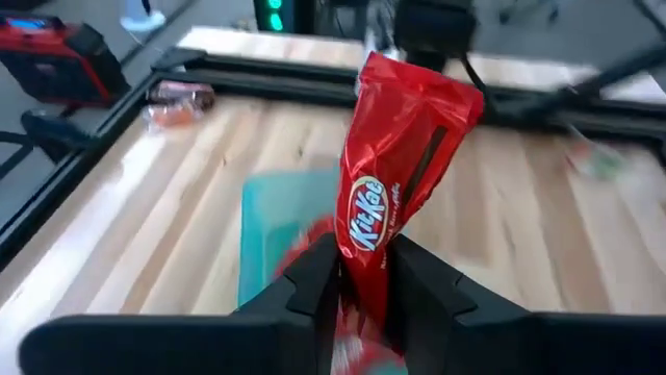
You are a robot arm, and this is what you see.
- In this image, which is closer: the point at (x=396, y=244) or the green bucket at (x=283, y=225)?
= point at (x=396, y=244)
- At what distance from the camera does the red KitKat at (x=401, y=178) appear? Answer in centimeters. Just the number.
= 8.4
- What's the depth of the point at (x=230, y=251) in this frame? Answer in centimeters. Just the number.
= 32.0
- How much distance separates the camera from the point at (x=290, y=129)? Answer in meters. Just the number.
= 0.434
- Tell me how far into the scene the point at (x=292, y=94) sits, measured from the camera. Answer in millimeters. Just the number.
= 459
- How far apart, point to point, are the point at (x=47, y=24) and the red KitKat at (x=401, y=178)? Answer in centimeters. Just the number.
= 218.5
